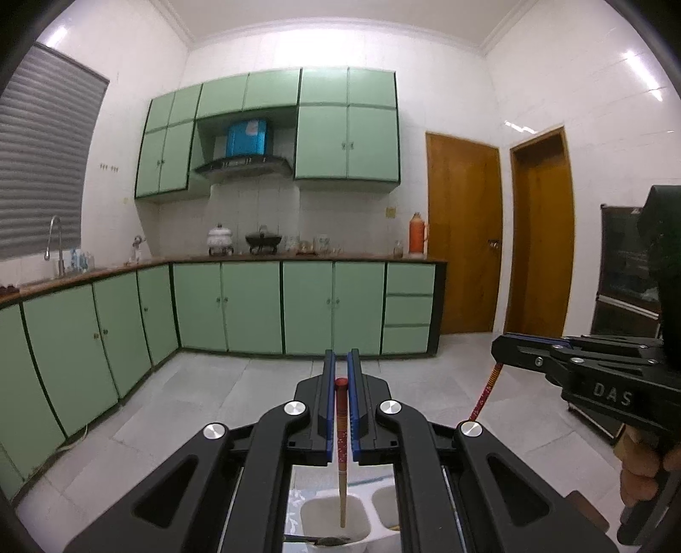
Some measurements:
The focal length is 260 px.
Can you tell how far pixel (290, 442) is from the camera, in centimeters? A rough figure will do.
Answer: About 7 centimeters.
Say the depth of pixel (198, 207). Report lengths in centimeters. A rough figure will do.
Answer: About 218 centimeters.
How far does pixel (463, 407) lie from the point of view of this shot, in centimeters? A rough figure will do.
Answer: About 128 centimeters.
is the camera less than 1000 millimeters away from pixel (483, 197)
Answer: No.
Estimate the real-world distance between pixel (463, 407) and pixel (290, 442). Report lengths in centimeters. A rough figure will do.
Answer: About 155 centimeters.
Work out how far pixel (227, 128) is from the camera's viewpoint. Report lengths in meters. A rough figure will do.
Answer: About 1.89 meters.
